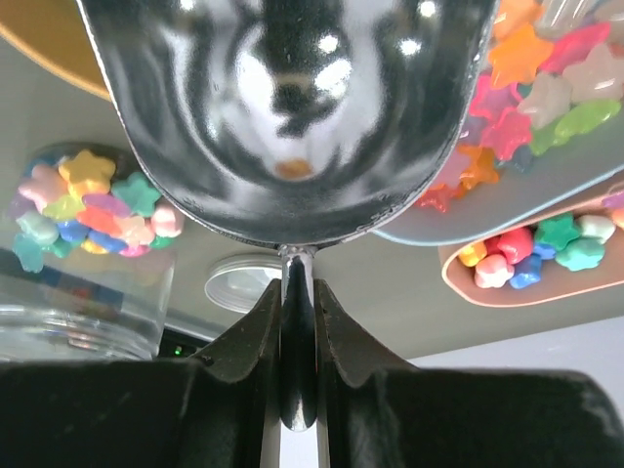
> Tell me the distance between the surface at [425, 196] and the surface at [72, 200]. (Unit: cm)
16.6
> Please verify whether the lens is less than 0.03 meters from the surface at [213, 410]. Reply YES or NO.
NO
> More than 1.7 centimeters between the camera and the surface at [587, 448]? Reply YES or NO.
YES
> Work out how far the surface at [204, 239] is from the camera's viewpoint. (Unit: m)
0.257
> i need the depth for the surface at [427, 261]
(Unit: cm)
28.2
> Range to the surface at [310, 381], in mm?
99
